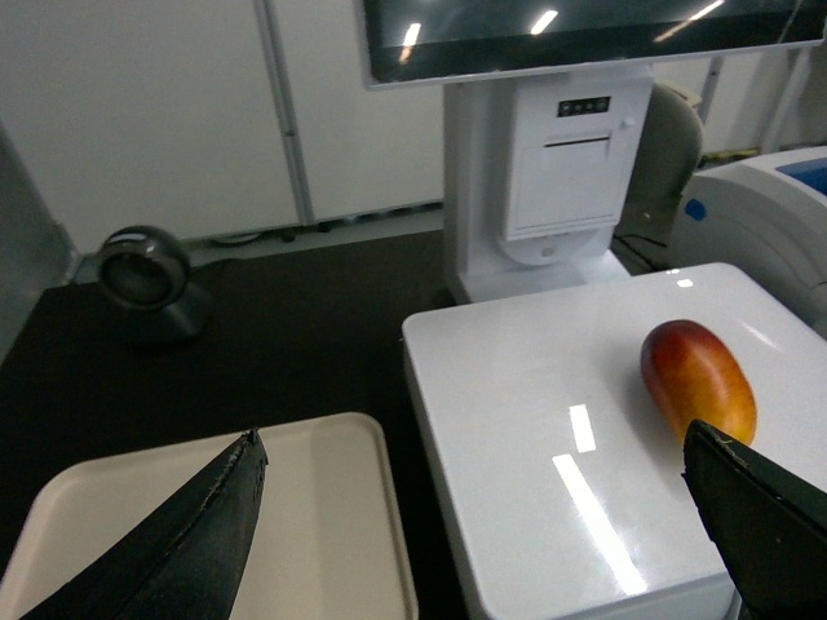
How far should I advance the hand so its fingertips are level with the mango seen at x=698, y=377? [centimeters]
20.7
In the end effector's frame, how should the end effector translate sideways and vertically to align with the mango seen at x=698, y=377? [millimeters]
right 177 and down 142
